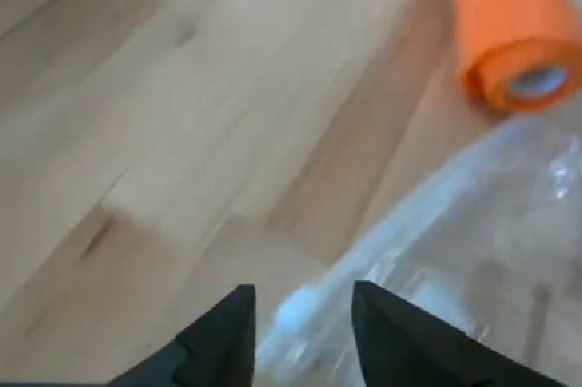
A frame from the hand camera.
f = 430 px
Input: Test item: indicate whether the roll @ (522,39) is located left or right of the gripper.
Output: Right
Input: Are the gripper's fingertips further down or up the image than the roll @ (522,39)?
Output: Down
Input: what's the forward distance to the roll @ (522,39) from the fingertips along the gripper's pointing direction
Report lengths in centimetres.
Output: ~8.8 cm
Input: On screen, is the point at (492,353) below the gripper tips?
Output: Yes
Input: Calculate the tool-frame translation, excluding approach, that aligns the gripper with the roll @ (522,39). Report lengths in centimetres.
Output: 9.3 cm to the right, then 6.8 cm up
